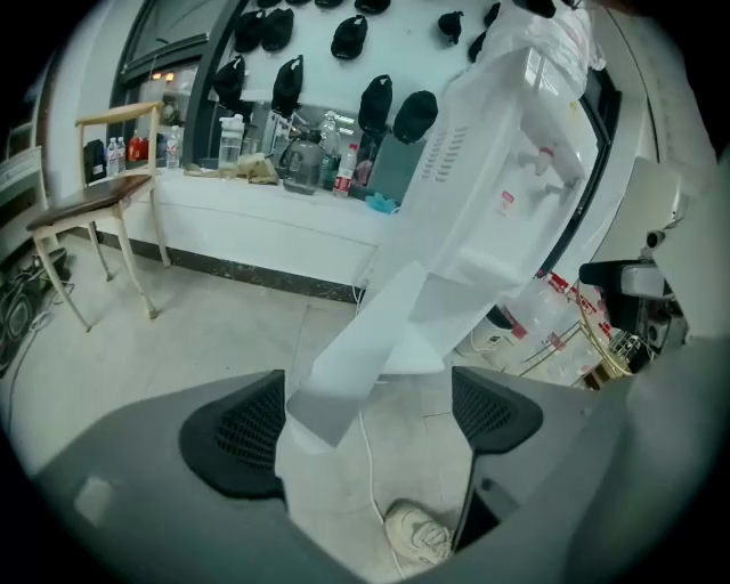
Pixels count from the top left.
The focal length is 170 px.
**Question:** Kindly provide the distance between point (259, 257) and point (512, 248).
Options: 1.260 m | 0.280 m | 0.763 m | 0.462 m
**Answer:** 0.763 m

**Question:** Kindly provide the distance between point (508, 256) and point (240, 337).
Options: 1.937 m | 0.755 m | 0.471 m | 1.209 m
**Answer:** 0.755 m

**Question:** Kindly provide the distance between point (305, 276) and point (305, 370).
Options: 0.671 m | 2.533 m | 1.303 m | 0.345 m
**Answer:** 0.345 m

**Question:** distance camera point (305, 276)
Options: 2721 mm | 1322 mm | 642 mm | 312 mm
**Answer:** 642 mm

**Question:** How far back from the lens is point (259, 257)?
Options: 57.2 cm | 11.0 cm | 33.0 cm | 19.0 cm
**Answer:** 57.2 cm

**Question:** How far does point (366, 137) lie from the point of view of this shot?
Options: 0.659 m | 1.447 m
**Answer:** 0.659 m

